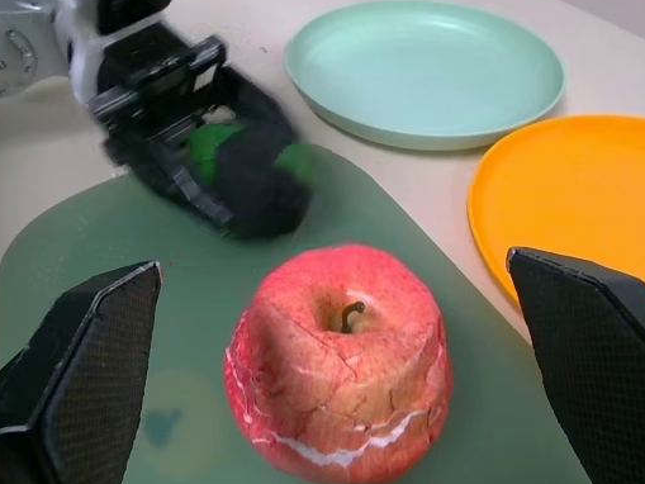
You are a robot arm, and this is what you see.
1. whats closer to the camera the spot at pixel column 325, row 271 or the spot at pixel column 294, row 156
The spot at pixel column 325, row 271.
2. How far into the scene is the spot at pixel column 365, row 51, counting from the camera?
42.6 cm.
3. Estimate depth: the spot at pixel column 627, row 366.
7.0 cm.
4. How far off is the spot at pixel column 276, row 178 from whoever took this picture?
22.5 cm.
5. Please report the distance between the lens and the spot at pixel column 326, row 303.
15.4 cm.
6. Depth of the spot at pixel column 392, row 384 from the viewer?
13.6 cm.
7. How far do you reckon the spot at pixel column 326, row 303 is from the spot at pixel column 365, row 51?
32.8 cm.
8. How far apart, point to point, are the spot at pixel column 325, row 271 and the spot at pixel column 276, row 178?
7.9 cm.
